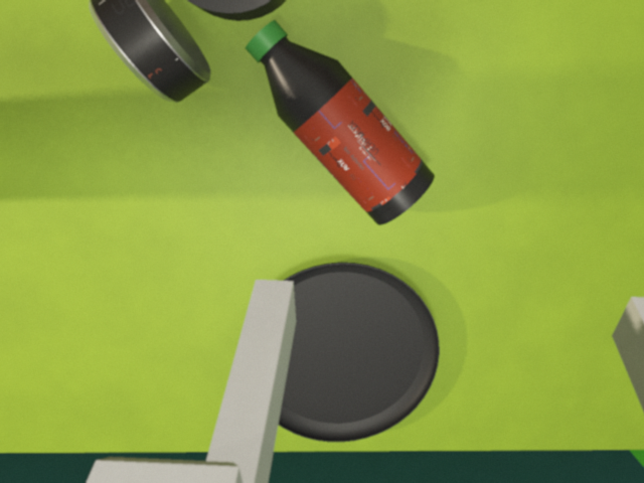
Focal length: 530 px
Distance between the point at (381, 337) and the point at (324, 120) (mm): 214 millimeters
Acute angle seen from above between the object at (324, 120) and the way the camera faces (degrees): 41 degrees
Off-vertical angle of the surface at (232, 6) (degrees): 90 degrees
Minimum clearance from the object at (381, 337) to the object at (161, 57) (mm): 164 millimeters
